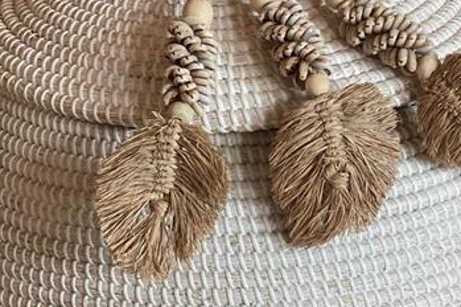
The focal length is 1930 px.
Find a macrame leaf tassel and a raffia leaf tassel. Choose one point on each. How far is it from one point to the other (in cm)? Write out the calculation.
Macrame leaf tassel: pixel (167, 163), depth ≈ 118.2 cm
Raffia leaf tassel: pixel (334, 163), depth ≈ 118.8 cm
Offset in the image plane ≈ 10.3 cm
Depth offset = 118.8 - 118.2 = 0.6 cm
Distance = √(offset in the image plane² + depth offset²) = √(10.3² + 0.6²) = 10.3 cm
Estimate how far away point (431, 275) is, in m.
1.261
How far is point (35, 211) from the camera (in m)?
1.265
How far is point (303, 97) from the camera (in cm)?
123.6
